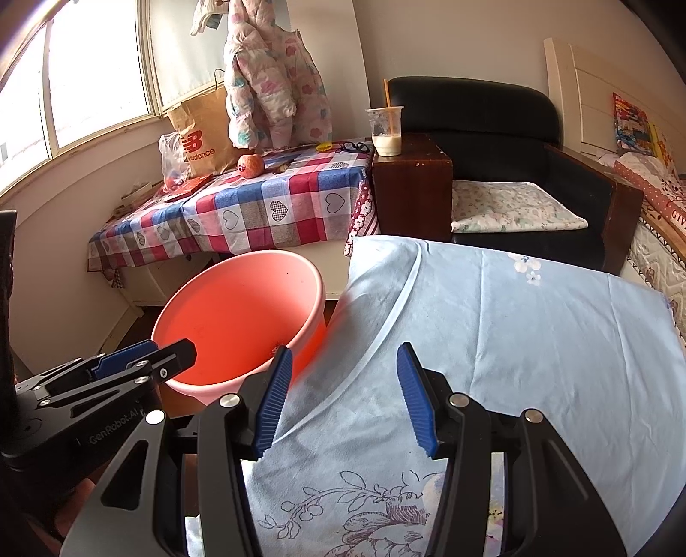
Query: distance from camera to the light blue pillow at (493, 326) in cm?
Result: 24.6
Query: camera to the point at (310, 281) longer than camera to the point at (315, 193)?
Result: No
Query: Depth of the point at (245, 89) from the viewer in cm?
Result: 63.2
